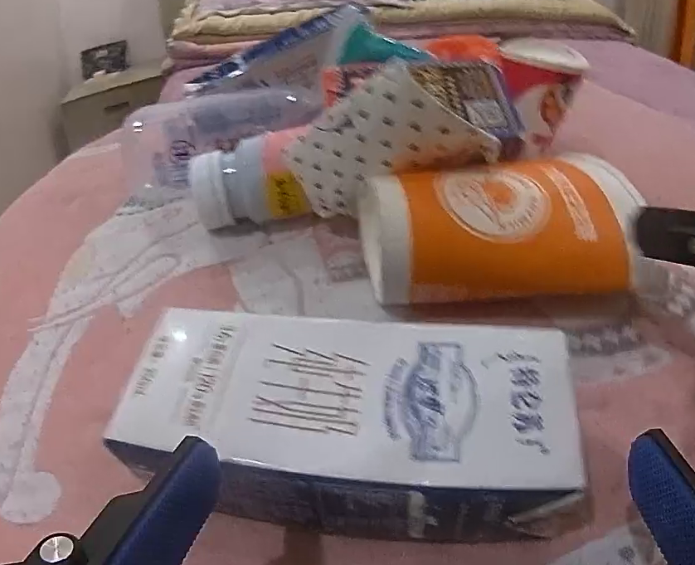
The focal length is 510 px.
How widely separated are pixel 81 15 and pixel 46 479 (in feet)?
7.988

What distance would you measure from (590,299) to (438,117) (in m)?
0.105

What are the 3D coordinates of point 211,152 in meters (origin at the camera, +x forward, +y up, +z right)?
(0.274, 0.072, -0.078)

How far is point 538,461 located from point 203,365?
0.098 metres

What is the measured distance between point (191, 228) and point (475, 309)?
162 mm

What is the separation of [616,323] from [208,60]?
1.518 m

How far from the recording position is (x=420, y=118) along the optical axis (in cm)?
18.5

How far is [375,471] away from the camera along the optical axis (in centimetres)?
11.9

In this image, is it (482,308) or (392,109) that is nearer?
(392,109)

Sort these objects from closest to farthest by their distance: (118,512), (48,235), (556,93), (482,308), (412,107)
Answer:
(118,512) → (412,107) → (482,308) → (556,93) → (48,235)

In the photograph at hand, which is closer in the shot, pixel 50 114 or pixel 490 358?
pixel 490 358

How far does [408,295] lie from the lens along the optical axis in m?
0.196

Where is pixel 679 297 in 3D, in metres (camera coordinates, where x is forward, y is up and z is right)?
(0.201, -0.006, 0.153)

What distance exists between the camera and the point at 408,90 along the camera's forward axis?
0.178 metres

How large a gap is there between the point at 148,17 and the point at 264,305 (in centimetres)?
232.4

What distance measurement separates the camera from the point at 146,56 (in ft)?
6.873

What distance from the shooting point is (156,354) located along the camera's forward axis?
15.2 centimetres

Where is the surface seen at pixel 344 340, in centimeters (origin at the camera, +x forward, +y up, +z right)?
(15.2, -1.7, -0.1)

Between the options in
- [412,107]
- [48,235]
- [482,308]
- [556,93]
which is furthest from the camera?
[48,235]

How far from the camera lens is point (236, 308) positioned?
8.77 inches

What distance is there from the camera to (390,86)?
18.0 centimetres

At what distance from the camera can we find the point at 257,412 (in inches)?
5.28

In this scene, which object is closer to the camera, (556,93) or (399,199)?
(399,199)
